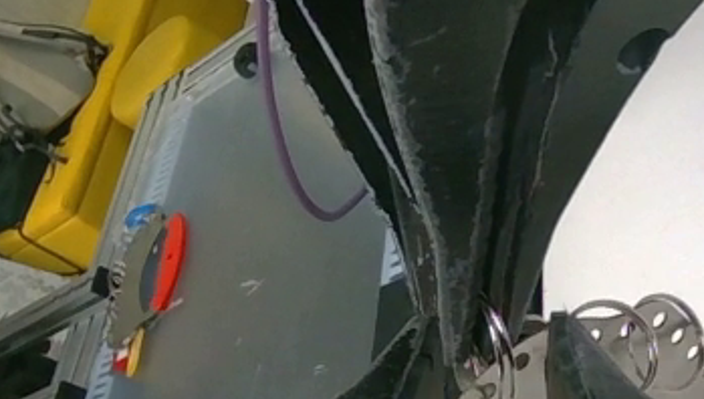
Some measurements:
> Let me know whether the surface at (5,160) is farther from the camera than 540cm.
No.
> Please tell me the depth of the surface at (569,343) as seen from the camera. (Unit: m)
~0.120m.
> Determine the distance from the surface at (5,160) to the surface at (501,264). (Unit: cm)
~274.9cm.
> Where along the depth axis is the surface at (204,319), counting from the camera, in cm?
~75.8cm.
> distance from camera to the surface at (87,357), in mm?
~876mm.
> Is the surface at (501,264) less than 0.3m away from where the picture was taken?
Yes.
